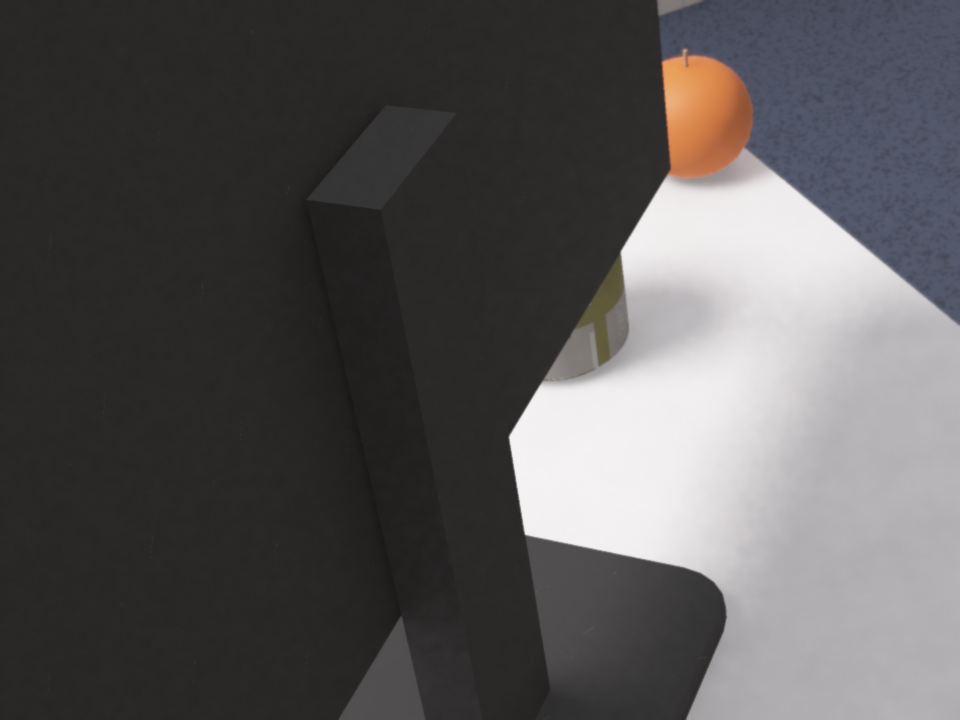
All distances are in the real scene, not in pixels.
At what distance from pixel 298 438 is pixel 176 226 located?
0.103m

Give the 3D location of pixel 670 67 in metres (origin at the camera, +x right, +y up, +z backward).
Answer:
(0.105, 0.162, -1.008)

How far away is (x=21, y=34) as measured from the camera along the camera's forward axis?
1.360 feet

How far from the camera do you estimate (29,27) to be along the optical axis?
417mm

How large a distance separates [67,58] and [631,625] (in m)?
0.407

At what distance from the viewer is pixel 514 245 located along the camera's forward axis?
70.1 cm

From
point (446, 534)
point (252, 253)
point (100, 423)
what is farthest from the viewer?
point (446, 534)

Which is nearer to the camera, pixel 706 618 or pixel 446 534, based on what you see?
pixel 446 534

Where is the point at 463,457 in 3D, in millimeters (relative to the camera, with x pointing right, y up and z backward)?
(-6, -33, -618)

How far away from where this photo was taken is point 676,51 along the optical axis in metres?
2.414

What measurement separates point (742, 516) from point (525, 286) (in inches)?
6.72

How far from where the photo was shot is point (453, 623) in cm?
64.3

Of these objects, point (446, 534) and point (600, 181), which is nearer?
point (446, 534)

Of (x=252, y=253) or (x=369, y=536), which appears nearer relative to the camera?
(x=252, y=253)

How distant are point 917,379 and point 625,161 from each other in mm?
188

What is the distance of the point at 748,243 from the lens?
978 mm

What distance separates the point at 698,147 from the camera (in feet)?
3.269

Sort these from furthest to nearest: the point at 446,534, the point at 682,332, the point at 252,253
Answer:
the point at 682,332, the point at 446,534, the point at 252,253

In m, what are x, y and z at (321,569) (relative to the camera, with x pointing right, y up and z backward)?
(-0.052, -0.068, -0.593)

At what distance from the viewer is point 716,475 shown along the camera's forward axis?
838mm

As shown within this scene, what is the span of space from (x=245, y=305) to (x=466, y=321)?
0.102m

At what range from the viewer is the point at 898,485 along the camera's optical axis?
2.680 ft

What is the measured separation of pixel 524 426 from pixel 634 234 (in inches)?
6.51
